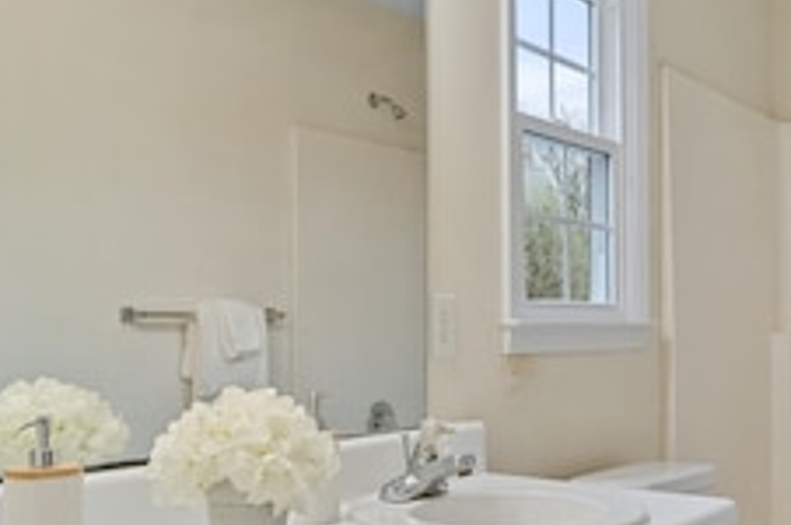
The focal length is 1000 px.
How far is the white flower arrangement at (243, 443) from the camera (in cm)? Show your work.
Edges: (151, 446), (339, 458)
Real size: about 22.1 cm
Size in pixels = sqrt((339 - 151)^2 + (458 - 446)^2) = 188 px
Distance = focal length * real size / size in pixels = 1000 * 22.1 / 188 = 117.6 cm
